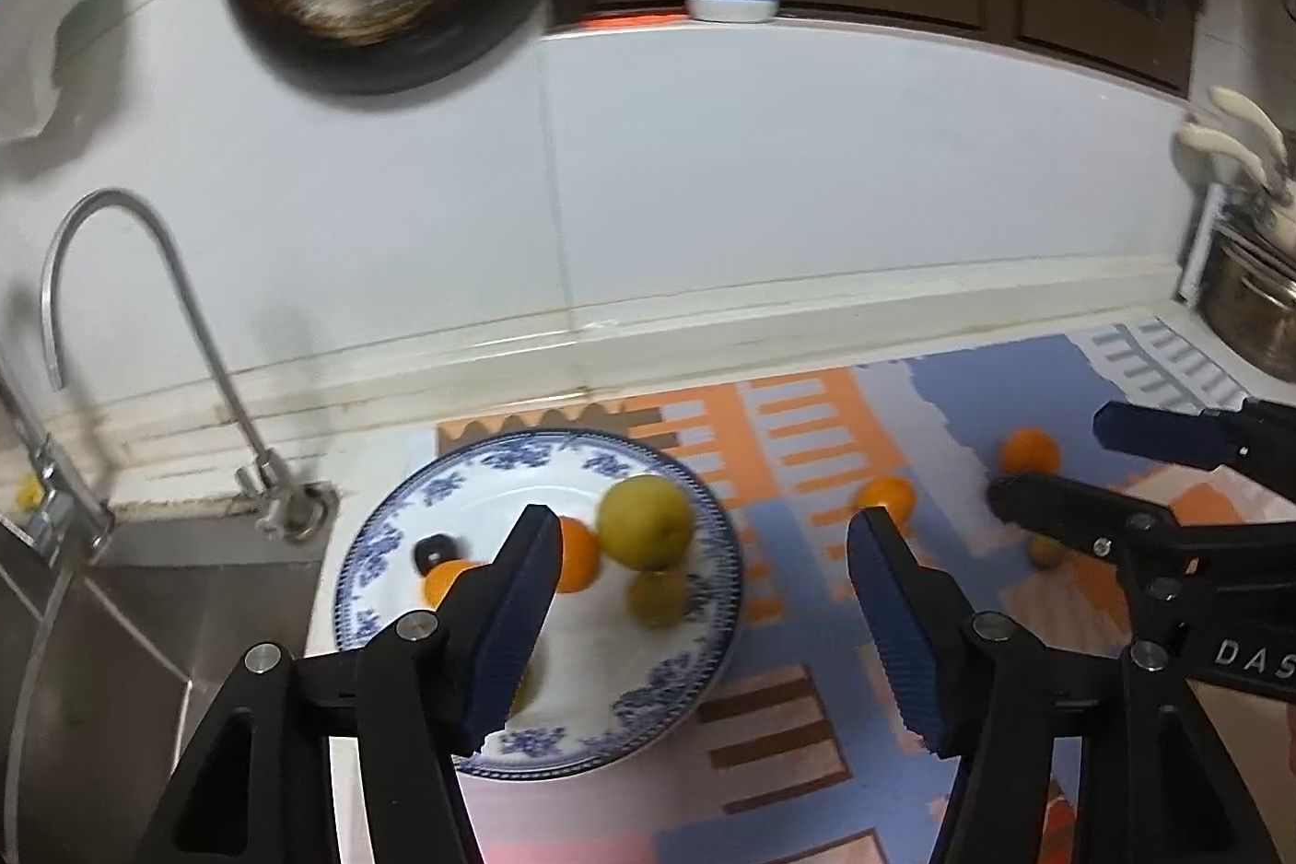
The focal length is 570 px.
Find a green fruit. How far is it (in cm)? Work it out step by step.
Pixel: (647, 520)
Endpoints: (597, 522), (694, 522)
Size in pixels = 694 - 597 = 97 px
Actual size ≈ 4.7 cm
Depth = focal length * actual size / size in pixels = 570 * 4.7 / 97 = 27.6 cm
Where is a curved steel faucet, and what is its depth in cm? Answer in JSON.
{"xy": [294, 512], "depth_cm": 29.9}
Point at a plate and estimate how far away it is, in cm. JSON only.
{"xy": [616, 683], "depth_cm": 22.2}
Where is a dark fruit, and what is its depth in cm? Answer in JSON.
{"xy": [432, 550], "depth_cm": 25.9}
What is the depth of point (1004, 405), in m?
0.383
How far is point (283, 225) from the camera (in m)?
0.289
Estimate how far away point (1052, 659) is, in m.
0.066
